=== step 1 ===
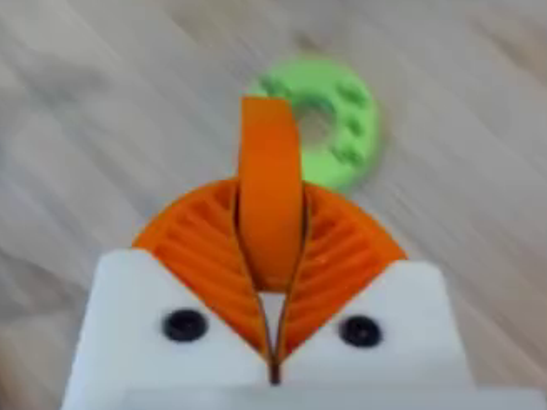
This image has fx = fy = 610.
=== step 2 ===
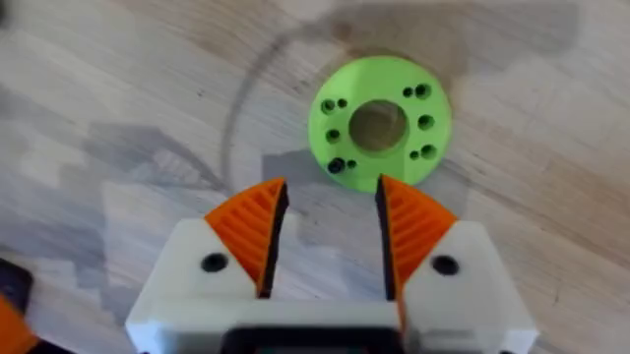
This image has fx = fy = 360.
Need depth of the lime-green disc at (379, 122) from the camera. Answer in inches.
Its depth is about 9.6 inches.

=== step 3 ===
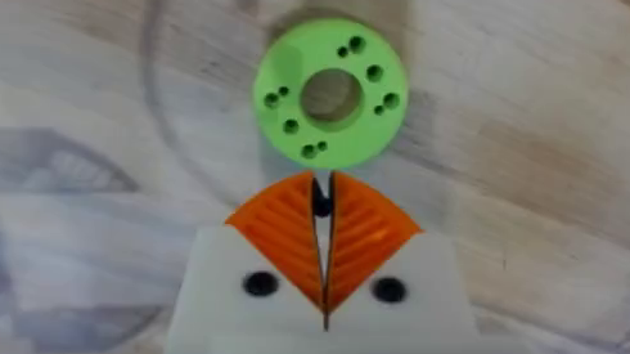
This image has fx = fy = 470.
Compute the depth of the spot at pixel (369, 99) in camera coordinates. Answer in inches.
Depth: 10.8 inches.

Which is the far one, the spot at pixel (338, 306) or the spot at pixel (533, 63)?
I'd go with the spot at pixel (533, 63).

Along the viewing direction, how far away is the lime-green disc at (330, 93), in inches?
About 11.4 inches.

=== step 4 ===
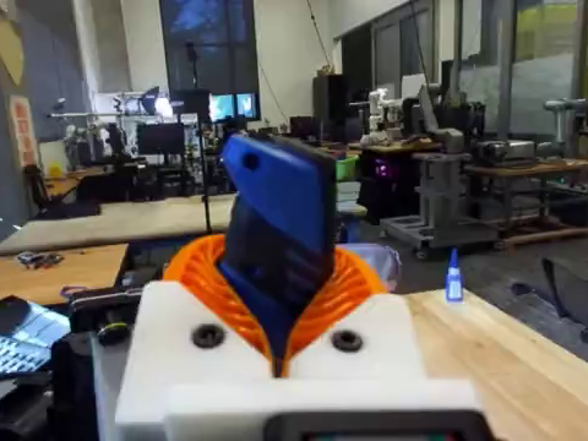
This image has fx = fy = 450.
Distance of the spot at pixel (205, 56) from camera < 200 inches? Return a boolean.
False

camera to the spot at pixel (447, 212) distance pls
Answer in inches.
It's 158.1 inches away.

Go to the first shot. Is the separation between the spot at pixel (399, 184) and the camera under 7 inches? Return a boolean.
False

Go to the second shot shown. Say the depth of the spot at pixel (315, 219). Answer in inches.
Its depth is about 10.7 inches.

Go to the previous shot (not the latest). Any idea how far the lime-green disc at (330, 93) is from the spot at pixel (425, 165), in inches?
Around 3.3 inches, point to point.

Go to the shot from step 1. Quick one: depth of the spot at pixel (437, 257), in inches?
Roughly 15.5 inches from the viewpoint.

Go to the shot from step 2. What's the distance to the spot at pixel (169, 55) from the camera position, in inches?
It's about 9.6 inches away.

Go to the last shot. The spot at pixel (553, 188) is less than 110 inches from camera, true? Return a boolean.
False

